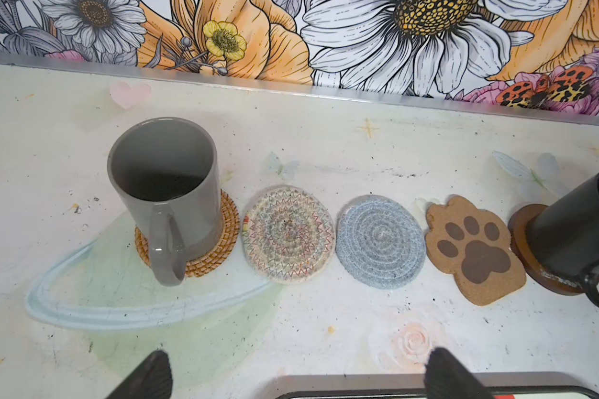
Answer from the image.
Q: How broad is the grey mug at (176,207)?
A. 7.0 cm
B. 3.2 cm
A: A. 7.0 cm
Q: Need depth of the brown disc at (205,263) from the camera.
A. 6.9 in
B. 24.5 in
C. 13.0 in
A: C. 13.0 in
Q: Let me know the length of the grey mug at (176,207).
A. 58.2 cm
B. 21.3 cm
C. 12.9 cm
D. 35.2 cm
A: C. 12.9 cm
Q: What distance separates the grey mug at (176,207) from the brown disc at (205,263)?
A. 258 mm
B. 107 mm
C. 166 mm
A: B. 107 mm
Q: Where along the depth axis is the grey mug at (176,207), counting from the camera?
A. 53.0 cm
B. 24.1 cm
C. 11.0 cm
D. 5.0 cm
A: B. 24.1 cm
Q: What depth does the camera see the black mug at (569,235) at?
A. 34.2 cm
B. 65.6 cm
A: A. 34.2 cm
